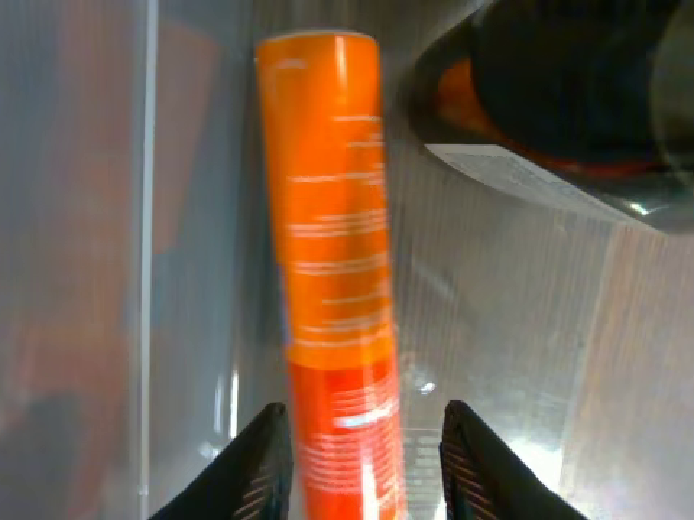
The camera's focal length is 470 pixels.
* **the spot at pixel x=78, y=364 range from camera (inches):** 5.6
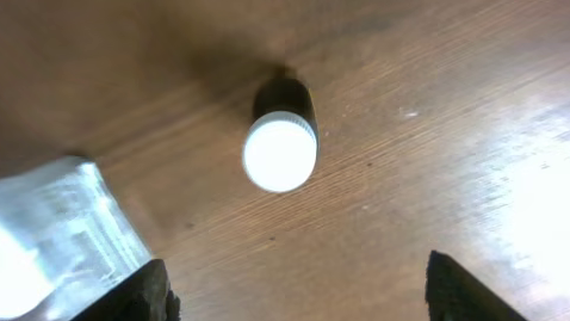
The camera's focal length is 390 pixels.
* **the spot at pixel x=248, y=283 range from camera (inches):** 11.9
